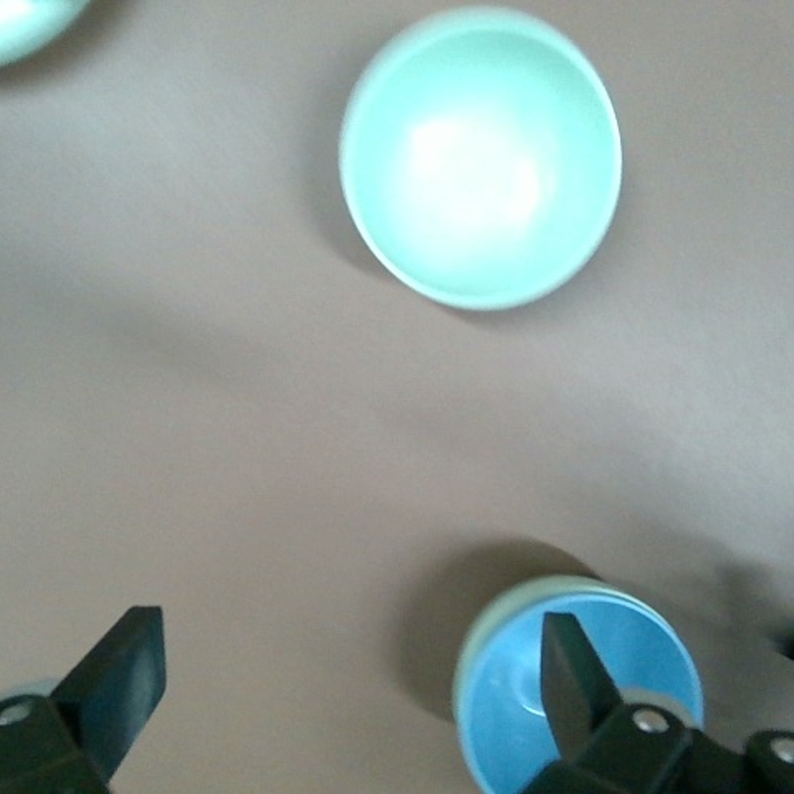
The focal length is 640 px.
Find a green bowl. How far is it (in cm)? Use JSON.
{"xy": [482, 136], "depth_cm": 34.3}
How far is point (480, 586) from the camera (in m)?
0.407
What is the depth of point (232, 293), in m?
0.372
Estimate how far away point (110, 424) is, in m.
0.384
